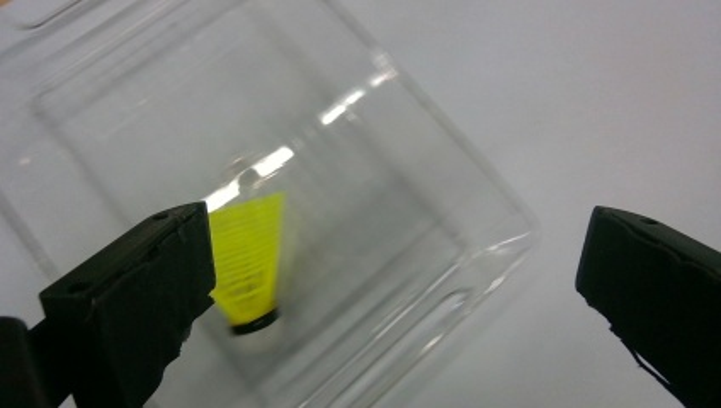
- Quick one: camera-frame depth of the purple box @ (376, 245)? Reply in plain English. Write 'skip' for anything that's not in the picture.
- skip
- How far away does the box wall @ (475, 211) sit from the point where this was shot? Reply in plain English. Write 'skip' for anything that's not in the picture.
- Along the camera's viewing axis, the box wall @ (475, 211) is 9.0 inches out.
